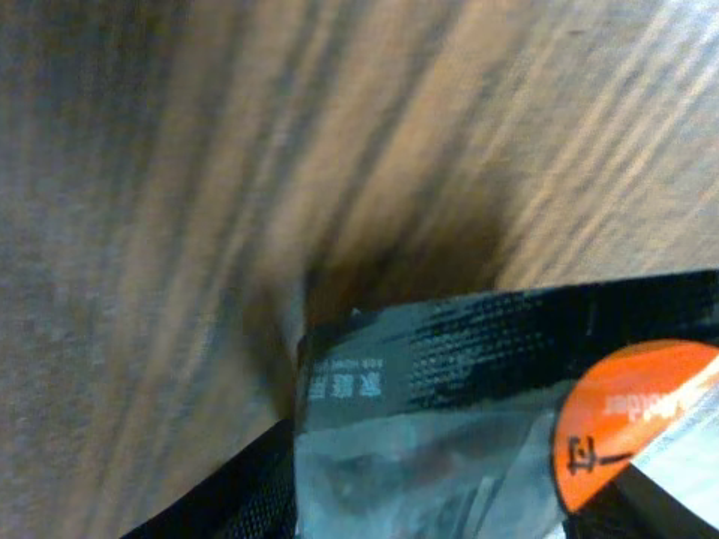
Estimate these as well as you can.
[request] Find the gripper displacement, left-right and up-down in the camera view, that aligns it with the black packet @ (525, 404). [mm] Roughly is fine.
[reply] Right: 11 mm, then up: 34 mm
